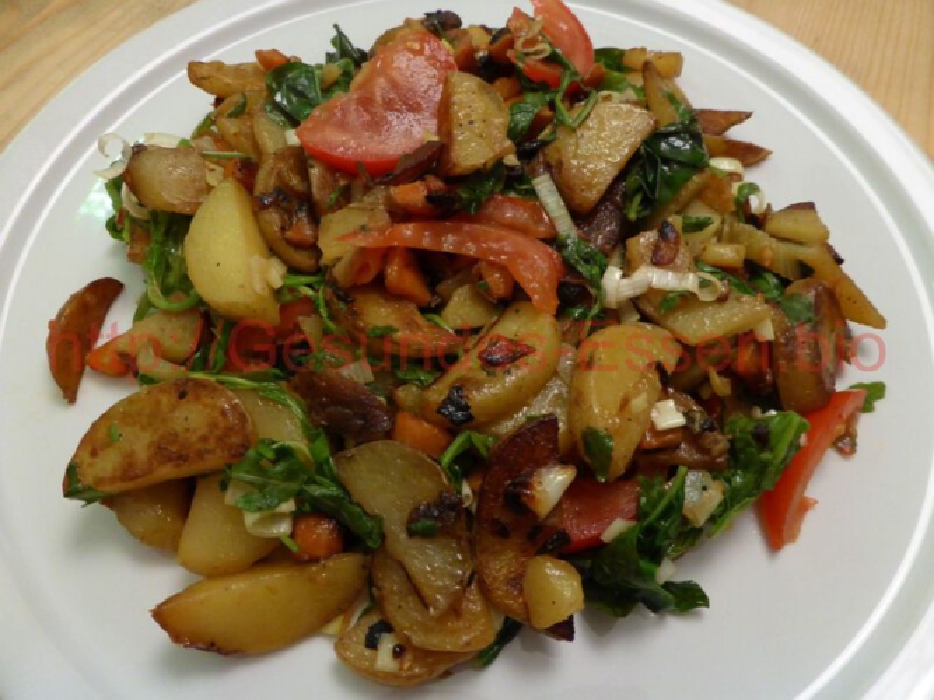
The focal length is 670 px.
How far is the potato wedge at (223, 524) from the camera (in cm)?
15.8
